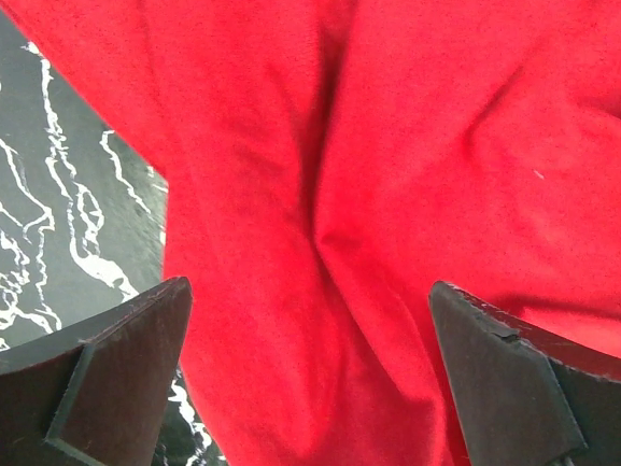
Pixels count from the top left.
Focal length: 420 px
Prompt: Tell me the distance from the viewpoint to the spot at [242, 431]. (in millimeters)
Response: About 209 mm.

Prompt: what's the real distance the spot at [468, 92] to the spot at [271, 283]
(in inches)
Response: About 5.5 in.

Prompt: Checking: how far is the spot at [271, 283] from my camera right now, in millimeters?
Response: About 203 mm.

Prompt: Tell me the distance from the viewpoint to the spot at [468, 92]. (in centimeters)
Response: About 21.4 cm.

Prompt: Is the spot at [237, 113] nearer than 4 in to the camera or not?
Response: No.

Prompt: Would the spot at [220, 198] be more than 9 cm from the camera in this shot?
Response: Yes.

